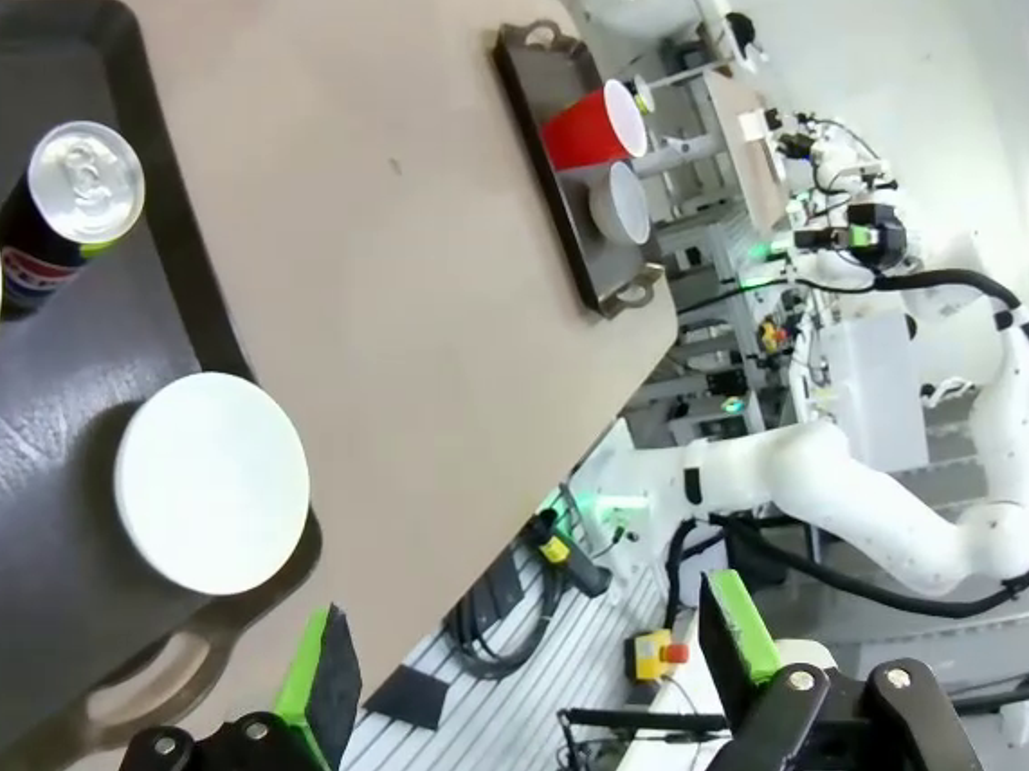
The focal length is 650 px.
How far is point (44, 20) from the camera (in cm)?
28.3
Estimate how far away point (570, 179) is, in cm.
82.1
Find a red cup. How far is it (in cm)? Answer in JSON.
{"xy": [597, 130], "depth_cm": 76.3}
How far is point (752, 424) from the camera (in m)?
2.53
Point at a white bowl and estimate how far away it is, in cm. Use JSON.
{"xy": [619, 202], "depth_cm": 79.9}
